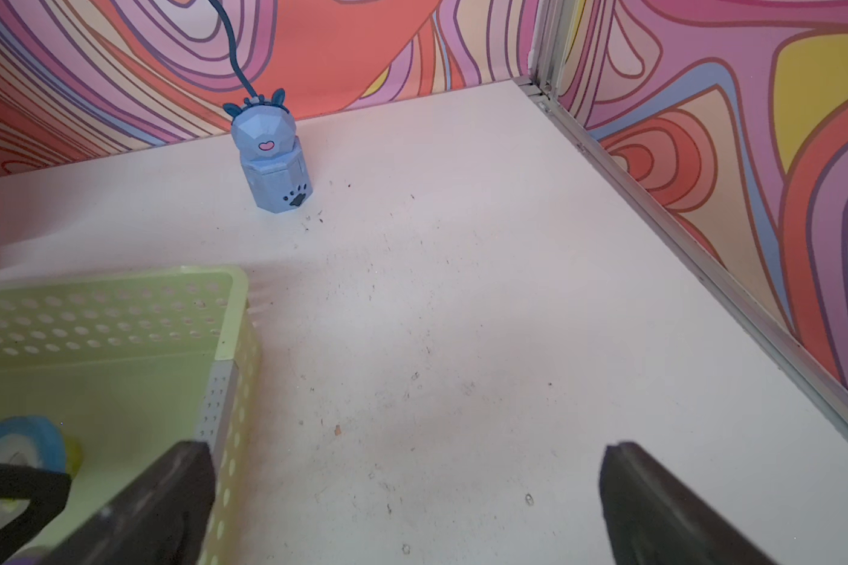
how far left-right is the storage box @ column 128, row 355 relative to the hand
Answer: left 22.2 cm
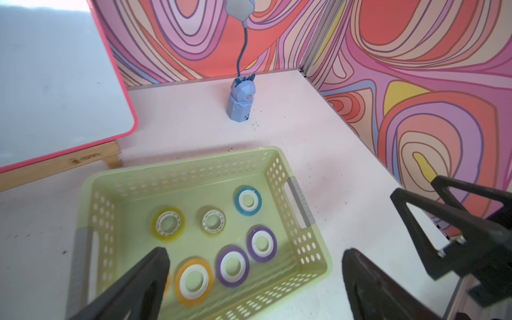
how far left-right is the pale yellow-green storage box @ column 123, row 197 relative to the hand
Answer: left 21.1 cm
